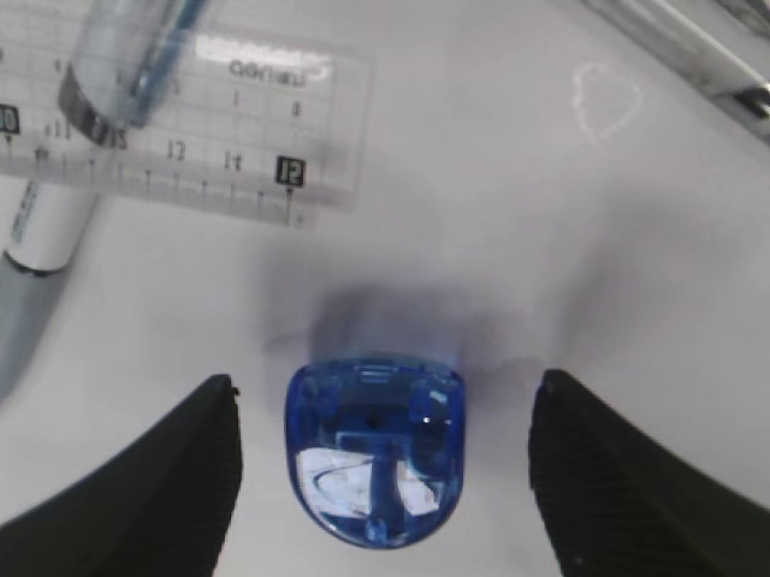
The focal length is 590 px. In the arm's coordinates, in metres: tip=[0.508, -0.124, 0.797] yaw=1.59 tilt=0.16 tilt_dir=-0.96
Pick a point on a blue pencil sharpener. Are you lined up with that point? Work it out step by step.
Blue pencil sharpener: at (374, 447)
Where the gripper would land: (382, 390)
Offset right in the picture ≈ 0.000 m
Offset up in the picture ≈ -0.009 m
Picture right, in the arm's axes = (cos(yaw), sin(yaw)) = (cos(1.59), sin(1.59)) = (-0.019, 1.000)
Picture up, in the arm's axes = (-sin(yaw), cos(yaw)) = (-1.000, -0.019)
Move = offset right × picture right + offset up × picture up = 0.000 × (-0.019, 1.000) + (-0.009) × (-1.000, -0.019) = (0.009, 0.000) m
Goal = tip + move = (0.508, -0.124) + (0.009, 0.000) = (0.517, -0.124) m
Distance to move = √(0.009² + 0.000²) = 0.009 m
Lined up (within 0.02 m)? 0.009 < 0.02, so yes
